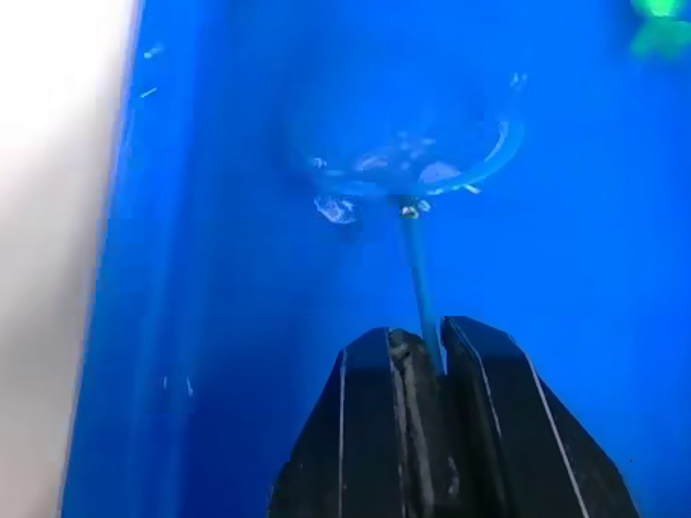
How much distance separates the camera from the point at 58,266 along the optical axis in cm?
15.7

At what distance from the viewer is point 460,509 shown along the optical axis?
6.0 cm

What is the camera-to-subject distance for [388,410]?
0.217ft

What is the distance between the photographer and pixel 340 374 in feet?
0.241

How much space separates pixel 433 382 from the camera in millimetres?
75

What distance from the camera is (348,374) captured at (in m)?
0.073

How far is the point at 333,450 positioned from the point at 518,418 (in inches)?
0.81

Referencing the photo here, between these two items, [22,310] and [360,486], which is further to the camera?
[22,310]

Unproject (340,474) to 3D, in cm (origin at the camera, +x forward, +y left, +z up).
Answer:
(6.0, 0.0, -2.2)

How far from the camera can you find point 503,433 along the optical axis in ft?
0.202

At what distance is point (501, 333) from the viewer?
0.261 ft

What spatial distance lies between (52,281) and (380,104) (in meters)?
0.097

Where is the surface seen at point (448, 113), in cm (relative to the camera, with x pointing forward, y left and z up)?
(16.7, -2.9, 4.1)

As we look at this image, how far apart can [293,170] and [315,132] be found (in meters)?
0.012

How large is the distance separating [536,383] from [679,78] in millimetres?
162

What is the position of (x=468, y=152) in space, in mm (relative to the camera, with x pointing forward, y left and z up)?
(164, -34, 29)

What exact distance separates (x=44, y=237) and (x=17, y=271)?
0.035 ft

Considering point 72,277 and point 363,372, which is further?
point 72,277

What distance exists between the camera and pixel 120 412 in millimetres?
96

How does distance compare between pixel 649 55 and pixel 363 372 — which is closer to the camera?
pixel 363 372
